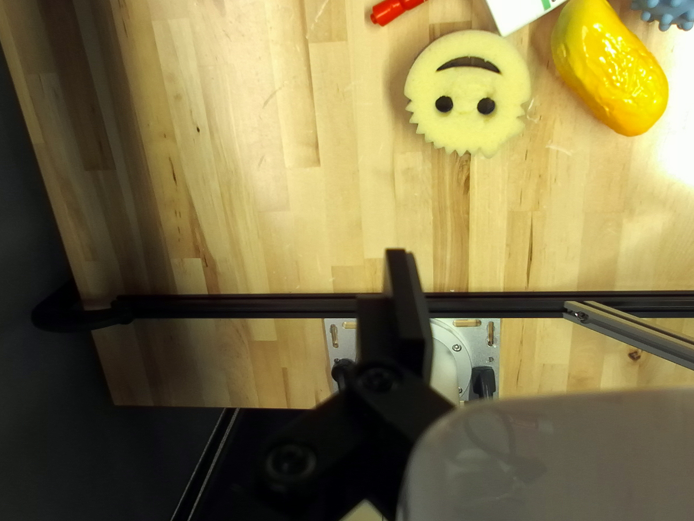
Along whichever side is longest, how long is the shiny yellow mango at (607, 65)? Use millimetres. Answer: Roughly 114 millimetres.
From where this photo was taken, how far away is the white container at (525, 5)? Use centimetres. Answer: Roughly 44.1 centimetres.
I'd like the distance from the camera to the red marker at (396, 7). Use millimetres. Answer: Roughly 464 millimetres.
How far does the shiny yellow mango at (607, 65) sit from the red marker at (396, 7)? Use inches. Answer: Roughly 6.7 inches.
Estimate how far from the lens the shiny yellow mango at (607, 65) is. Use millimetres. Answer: Roughly 436 millimetres.
